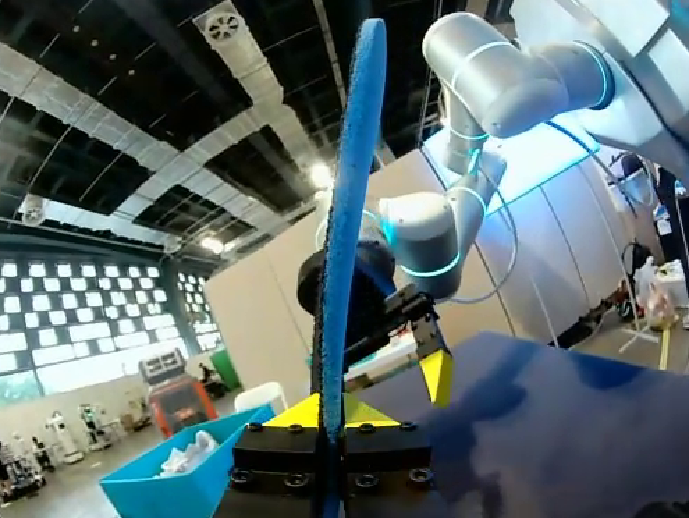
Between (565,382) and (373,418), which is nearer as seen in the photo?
(373,418)

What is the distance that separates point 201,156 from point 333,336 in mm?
6728

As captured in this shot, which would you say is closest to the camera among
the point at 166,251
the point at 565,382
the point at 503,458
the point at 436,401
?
the point at 436,401

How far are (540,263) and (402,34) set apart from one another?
528.5cm

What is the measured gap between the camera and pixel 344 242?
0.238 feet

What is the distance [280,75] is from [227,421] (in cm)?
599.7

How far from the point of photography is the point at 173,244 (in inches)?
290.81

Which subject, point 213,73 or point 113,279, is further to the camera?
point 113,279

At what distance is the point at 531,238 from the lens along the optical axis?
1980 millimetres

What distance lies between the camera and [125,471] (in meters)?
0.366

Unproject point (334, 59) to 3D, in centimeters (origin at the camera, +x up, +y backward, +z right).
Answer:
(406.1, -497.0, -15.1)

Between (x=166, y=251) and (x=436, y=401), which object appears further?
(x=166, y=251)

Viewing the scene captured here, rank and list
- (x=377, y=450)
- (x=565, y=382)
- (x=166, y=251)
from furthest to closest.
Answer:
(x=166, y=251), (x=565, y=382), (x=377, y=450)

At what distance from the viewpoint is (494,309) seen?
193.0 cm

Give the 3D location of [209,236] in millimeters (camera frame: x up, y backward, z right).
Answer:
(701, -7704, -3798)

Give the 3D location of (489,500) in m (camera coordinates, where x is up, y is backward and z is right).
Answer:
(-0.257, -0.210, 0.164)

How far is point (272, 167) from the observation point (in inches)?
279.06

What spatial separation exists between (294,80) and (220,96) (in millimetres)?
1510

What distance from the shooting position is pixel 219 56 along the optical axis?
13.026 ft

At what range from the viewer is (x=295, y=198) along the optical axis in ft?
25.802

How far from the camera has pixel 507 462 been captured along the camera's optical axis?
258 mm

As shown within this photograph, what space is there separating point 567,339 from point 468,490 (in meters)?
2.291

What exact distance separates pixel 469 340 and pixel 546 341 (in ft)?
5.012
